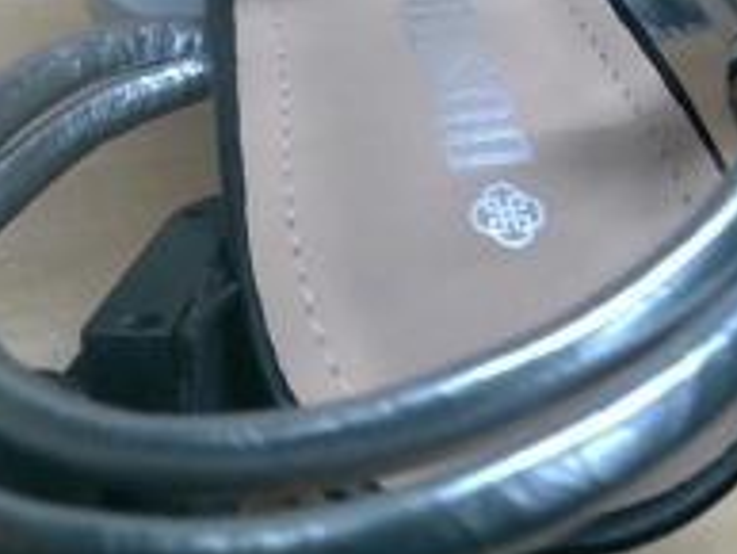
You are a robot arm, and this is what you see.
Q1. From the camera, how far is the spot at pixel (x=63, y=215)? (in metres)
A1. about 0.14 metres

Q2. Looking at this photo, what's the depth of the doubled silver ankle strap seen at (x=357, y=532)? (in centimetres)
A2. about 5 centimetres

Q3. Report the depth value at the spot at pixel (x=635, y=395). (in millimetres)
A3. about 60 millimetres

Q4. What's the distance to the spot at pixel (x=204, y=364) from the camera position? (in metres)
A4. about 0.08 metres

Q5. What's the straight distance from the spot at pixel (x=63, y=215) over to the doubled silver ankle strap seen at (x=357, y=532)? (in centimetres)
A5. about 10 centimetres

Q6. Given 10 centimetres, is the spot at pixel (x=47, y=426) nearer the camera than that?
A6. yep

